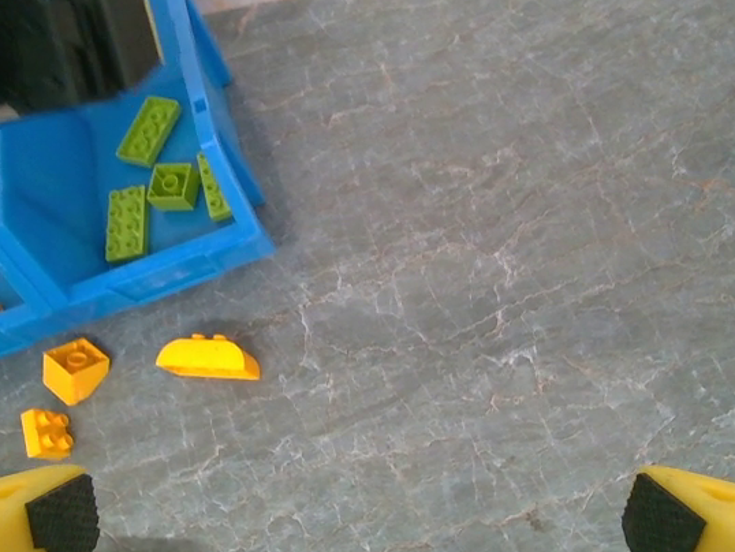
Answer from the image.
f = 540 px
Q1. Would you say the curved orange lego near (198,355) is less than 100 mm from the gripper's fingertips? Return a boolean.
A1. False

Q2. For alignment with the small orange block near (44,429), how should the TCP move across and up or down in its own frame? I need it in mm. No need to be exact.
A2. 216 mm to the left / 173 mm down.

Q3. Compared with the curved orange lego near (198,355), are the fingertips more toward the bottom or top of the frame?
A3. Bottom.

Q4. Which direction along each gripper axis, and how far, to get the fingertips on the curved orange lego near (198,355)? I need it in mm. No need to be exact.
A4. 107 mm to the left / 123 mm down / 232 mm forward.

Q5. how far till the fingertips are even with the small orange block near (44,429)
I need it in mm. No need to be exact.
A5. 216 mm.

